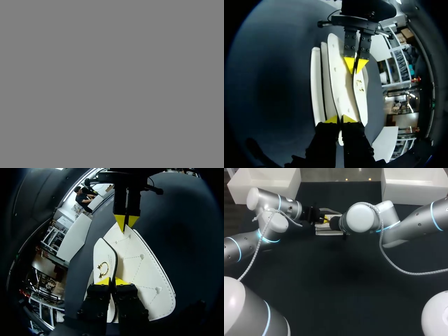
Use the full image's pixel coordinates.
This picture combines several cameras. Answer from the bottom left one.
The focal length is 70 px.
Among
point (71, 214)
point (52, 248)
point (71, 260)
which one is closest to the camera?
point (71, 260)

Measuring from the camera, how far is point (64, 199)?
3291mm

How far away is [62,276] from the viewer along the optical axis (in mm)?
3248

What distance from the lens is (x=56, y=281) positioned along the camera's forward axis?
2861mm

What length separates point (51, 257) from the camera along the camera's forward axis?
226.5 cm

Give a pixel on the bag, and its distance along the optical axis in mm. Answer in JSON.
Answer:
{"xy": [147, 269], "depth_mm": 83}

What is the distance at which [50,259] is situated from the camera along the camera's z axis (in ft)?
7.337

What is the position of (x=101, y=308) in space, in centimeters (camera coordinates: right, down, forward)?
(-1.0, 5.3, 5.4)

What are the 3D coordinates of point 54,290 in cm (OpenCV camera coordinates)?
(-295.2, 198.6, 251.6)

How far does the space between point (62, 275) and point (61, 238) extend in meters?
2.006

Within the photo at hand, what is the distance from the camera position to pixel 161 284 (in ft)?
0.200

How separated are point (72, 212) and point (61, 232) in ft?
6.984

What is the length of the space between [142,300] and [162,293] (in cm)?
2.6

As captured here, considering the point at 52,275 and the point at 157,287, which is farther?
the point at 52,275

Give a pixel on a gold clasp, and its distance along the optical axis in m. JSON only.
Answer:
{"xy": [103, 268], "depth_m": 0.144}

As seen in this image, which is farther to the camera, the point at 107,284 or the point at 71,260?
the point at 71,260

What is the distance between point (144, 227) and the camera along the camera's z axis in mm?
190

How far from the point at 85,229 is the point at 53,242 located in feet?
10.882

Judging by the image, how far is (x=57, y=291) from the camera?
8.618 feet
